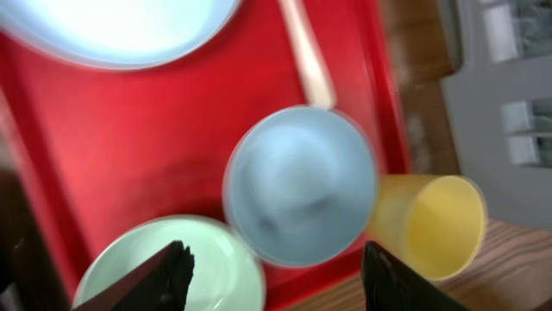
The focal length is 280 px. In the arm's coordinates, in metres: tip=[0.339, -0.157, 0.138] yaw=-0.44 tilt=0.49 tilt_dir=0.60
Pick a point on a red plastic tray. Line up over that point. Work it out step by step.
Red plastic tray: at (125, 137)
Going straight down, the gripper lands at: (234, 198)
Error right in the image ~ -0.080 m
Error up in the image ~ 0.043 m
Image right, in the arm's axes = (cos(yaw), sin(yaw)) = (cos(-0.44), sin(-0.44)) = (0.905, -0.426)
Image up, in the arm's axes = (-sin(yaw), cos(yaw)) = (0.426, 0.905)
Move = error right * image right + error up * image up = -0.080 * (0.905, -0.426) + 0.043 * (0.426, 0.905) = (-0.054, 0.073) m
Target = tip + move = (0.339, -0.157) + (-0.054, 0.073) = (0.285, -0.084) m
Distance to move = sqrt((-0.054)**2 + 0.073**2) = 0.091 m
Already lined up (within 0.02 m)? 0.091 >= 0.02, so no
